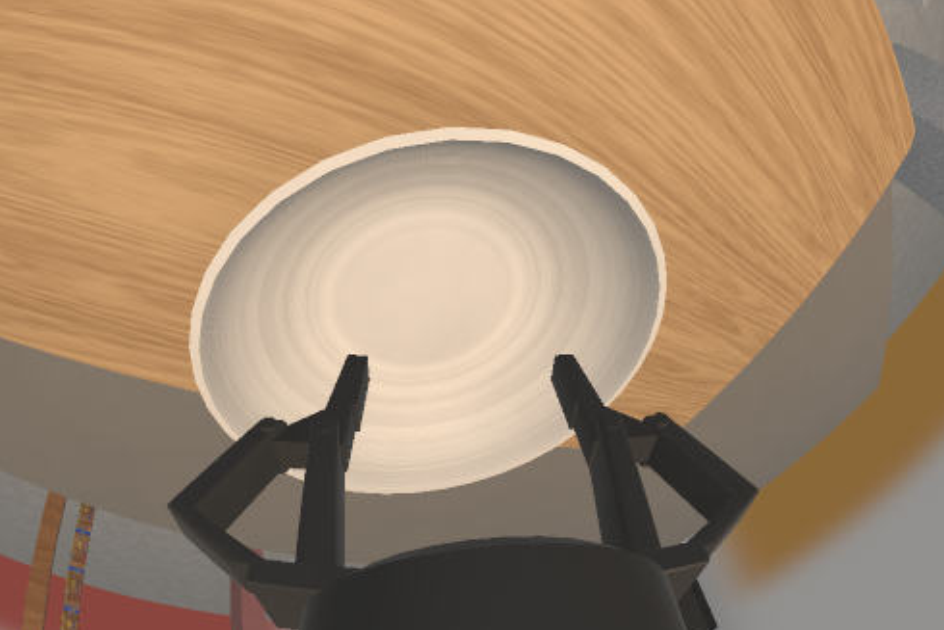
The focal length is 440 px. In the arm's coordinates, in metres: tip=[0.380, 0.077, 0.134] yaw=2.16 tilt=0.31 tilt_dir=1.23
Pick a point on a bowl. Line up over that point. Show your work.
Bowl: pixel (432, 301)
Going straight down, the gripper lands at: (439, 298)
Gap right in the image ≈ -0.003 m
Gap up in the image ≈ -0.001 m
Image right, in the arm's axes = (cos(yaw), sin(yaw)) = (cos(2.16), sin(2.16)) = (-0.556, 0.831)
Image up, in the arm's axes = (-sin(yaw), cos(yaw)) = (-0.831, -0.556)
Move = gap right × image right + gap up × image up = -0.003 × (-0.556, 0.831) + (-0.001) × (-0.831, -0.556) = (0.002, -0.002) m
New position = tip + move = (0.380, 0.077) + (0.002, -0.002) = (0.382, 0.075) m
Distance to move = √(0.002² + (-0.002)²) = 0.003 m
Lined up before moving (within 0.02 m)? 0.003 < 0.02, so yes
